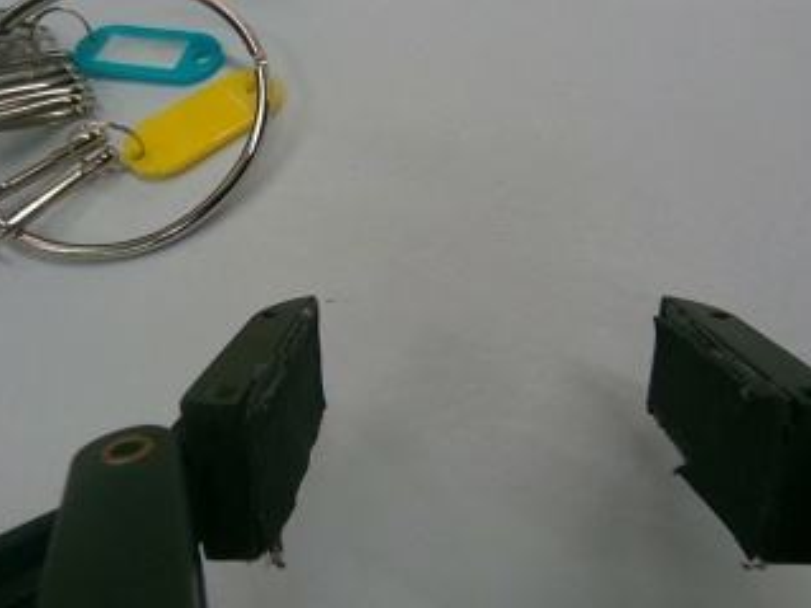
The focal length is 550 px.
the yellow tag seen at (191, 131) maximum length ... 4 cm
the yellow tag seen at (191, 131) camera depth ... 15 cm
